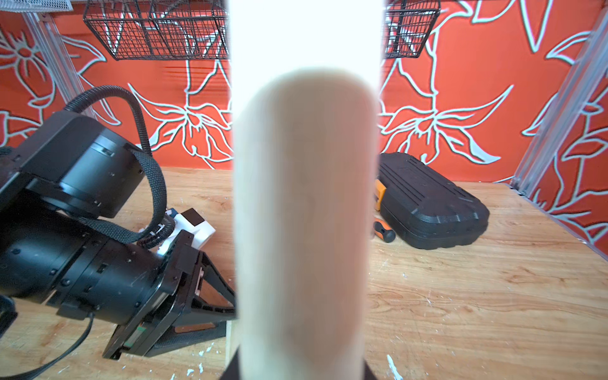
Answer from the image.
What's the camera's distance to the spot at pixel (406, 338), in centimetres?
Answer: about 25.3 centimetres
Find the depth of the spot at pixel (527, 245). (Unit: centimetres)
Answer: about 37.3 centimetres
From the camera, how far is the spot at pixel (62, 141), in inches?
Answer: about 5.7 inches
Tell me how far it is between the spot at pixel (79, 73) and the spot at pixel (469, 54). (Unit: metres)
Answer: about 0.964 metres
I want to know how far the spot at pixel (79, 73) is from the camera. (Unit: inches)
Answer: about 22.5 inches
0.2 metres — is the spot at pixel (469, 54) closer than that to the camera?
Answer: no
